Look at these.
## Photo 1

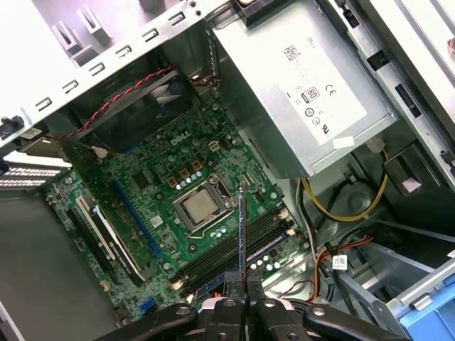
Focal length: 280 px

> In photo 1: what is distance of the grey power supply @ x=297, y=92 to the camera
20.9 cm
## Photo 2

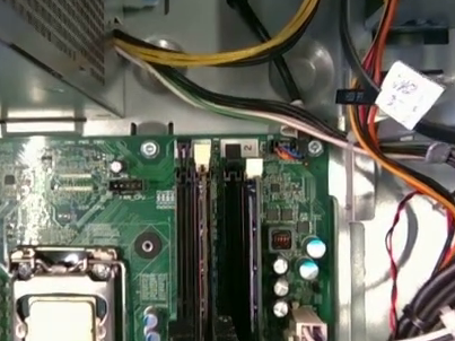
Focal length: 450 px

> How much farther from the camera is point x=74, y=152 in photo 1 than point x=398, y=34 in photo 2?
8.7 cm
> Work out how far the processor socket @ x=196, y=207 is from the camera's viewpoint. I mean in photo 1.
34.2 cm
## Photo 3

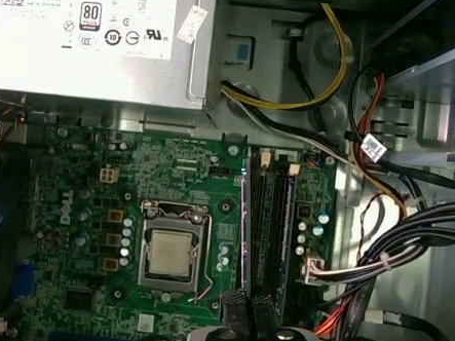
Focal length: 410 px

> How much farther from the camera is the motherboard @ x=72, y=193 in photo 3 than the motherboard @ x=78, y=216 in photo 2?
11.6 cm
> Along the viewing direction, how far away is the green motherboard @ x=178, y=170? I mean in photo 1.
34.9 cm
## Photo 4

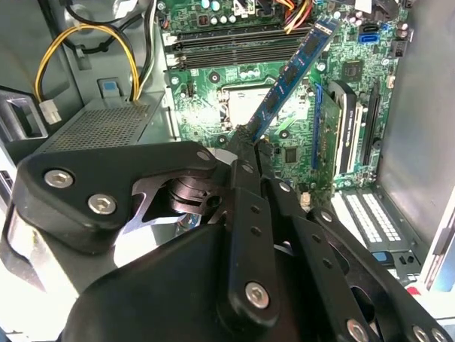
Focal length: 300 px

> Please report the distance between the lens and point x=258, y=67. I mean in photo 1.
21.0 cm
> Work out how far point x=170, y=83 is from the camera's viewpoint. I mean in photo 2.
19.2 cm
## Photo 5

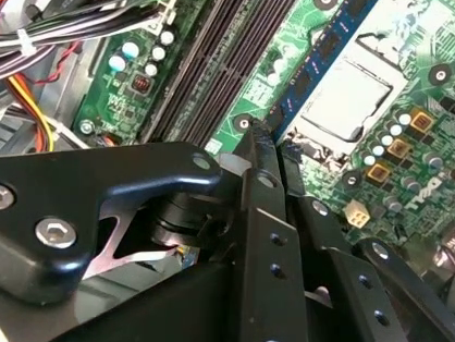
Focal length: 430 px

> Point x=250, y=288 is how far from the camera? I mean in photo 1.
13.6 cm
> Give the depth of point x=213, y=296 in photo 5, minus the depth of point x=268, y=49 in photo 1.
-13.2 cm
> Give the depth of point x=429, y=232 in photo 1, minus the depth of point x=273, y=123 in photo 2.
6.0 cm
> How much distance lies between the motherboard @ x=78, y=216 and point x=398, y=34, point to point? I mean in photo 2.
16.5 cm
